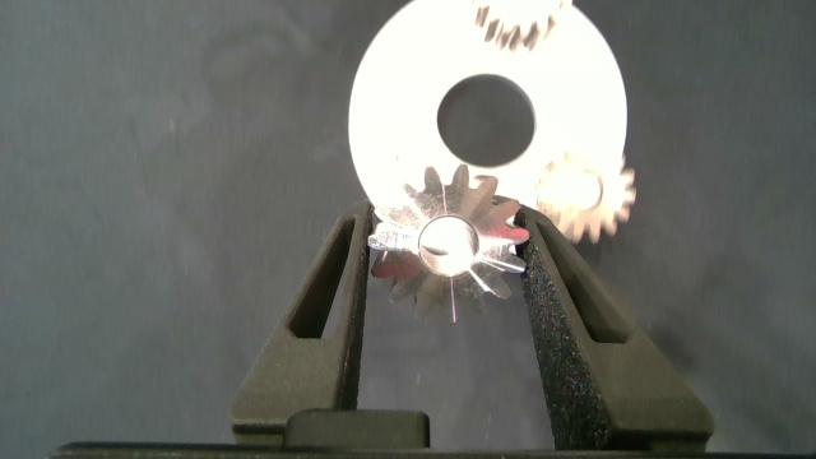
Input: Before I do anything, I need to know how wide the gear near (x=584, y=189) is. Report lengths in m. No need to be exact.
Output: approx. 0.04 metres
